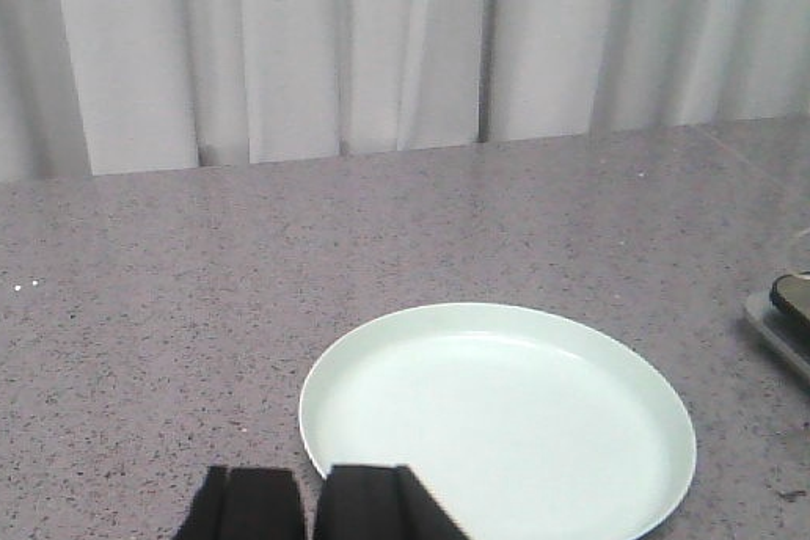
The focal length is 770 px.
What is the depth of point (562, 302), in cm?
48.4
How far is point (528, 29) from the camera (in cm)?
66.0
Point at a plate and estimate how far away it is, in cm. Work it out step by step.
Pixel: (545, 435)
Edges: (340, 340), (670, 511)
Apparent size = √((670 - 340)² + (511 - 340)²) = 372 px
Physical size ≈ 18.2 cm
Depth = focal length × physical size / apparent size = 770 × 18.2 / 372 = 37.7 cm
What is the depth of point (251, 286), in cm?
51.5
